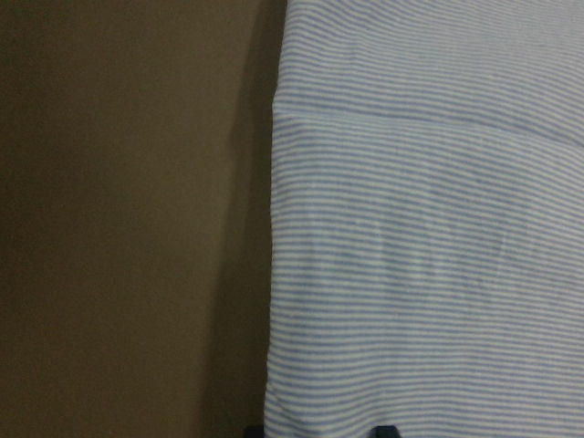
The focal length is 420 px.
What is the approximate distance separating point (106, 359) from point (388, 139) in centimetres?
14.2

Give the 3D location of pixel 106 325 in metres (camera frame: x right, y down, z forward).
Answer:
(-0.067, 0.037, 0.152)

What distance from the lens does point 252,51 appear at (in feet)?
0.57

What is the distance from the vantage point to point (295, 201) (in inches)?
6.70

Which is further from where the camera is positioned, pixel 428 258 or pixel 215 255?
pixel 428 258

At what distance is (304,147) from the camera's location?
175 millimetres

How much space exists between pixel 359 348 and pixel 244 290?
51 mm

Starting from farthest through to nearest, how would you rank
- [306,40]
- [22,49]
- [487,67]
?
1. [487,67]
2. [306,40]
3. [22,49]

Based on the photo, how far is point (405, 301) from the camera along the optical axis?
0.18 meters

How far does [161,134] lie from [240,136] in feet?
0.10

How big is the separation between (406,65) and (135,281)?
0.495 ft

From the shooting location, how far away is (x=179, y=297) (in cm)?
15.9

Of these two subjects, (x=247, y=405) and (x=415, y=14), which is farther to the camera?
(x=415, y=14)

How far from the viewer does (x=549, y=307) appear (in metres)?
0.20

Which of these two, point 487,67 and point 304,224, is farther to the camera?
point 487,67

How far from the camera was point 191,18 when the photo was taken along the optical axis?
0.547 feet

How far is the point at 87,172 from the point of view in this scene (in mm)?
154

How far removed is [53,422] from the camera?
144 mm

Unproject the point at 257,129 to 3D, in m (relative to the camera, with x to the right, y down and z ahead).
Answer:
(-0.014, -0.038, 0.172)

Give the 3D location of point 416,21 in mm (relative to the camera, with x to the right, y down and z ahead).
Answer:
(59, -96, 203)

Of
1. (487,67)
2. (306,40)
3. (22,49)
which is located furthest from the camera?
(487,67)

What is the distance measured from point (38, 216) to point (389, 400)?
15.1cm

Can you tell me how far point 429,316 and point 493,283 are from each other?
0.118 feet
